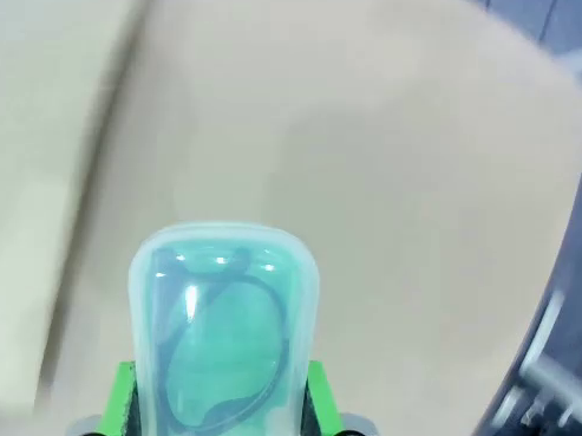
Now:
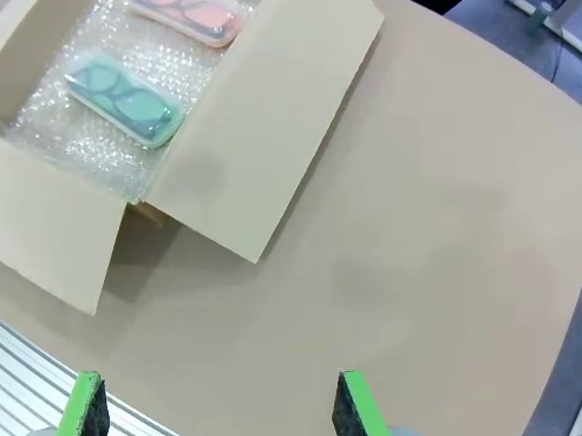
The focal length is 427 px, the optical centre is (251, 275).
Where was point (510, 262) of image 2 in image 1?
[394, 360]
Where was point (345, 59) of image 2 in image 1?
[79, 85]
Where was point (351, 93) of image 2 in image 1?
[116, 124]
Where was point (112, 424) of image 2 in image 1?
out of view
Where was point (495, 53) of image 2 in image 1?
out of view
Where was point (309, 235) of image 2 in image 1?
[85, 364]
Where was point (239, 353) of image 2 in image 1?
out of view
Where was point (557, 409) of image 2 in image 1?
hidden
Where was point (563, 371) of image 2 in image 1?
hidden
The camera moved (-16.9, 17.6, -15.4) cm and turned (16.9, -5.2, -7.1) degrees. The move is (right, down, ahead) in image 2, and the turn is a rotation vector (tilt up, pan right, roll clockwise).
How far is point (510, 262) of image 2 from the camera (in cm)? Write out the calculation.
In image 1: (394, 360)
Lens distortion: too large to triangulate
Estimated depth ≈ 41.5 cm
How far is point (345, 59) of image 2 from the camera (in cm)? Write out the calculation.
In image 1: (79, 85)
Lens distortion: too large to triangulate
Estimated depth ≈ 40.6 cm
